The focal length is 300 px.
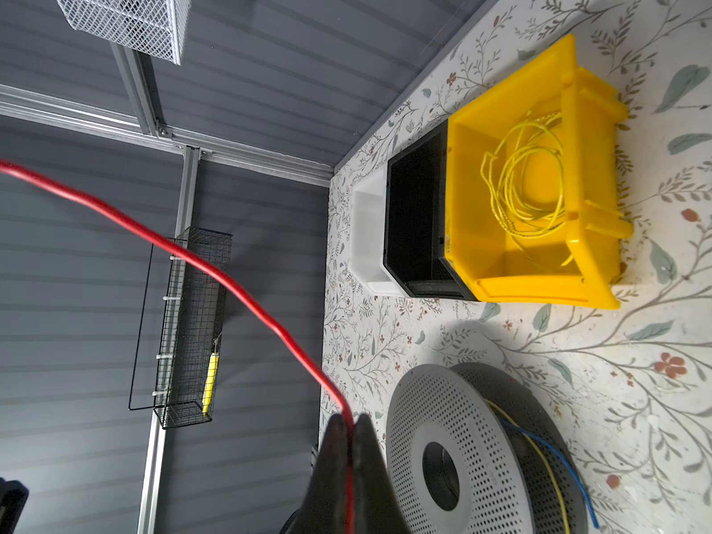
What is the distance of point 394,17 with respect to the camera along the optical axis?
44.1cm

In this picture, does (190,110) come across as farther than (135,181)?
No

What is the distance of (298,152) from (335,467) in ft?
2.820

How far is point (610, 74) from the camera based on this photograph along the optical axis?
0.828 feet

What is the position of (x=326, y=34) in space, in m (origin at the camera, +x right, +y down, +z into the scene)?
(-0.048, -0.347, 0.469)

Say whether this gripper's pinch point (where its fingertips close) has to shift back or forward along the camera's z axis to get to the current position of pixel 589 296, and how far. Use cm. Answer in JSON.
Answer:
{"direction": "forward", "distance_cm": 12.6}

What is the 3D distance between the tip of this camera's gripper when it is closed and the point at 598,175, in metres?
0.248

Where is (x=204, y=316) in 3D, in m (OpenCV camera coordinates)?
(-0.313, 0.095, 0.618)

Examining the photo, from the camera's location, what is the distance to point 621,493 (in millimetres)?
228

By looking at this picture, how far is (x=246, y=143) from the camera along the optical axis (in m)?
0.797

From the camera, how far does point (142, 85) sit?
55.5 centimetres

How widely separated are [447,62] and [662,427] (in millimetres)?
458

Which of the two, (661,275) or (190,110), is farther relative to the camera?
(190,110)

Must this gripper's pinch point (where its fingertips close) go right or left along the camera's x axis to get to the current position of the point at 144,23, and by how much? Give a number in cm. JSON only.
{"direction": "left", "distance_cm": 22.2}

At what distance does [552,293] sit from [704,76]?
0.165 meters

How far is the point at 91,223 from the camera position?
662mm

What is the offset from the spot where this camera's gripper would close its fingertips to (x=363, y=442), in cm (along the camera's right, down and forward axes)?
(0.4, -0.6, -1.6)

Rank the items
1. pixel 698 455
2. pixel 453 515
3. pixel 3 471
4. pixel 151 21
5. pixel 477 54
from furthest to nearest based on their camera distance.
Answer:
1. pixel 3 471
2. pixel 477 54
3. pixel 151 21
4. pixel 453 515
5. pixel 698 455

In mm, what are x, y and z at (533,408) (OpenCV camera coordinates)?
(169, 125, 289)

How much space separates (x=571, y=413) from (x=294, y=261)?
28.08 inches

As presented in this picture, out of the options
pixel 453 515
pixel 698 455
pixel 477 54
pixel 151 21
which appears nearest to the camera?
pixel 698 455

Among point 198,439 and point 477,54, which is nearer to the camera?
point 477,54

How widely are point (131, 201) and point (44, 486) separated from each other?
0.570 meters

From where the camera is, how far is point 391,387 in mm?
512

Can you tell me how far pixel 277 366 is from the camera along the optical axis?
2.672 ft

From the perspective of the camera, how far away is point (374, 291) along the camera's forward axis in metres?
0.525

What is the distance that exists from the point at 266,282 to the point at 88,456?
19.52 inches
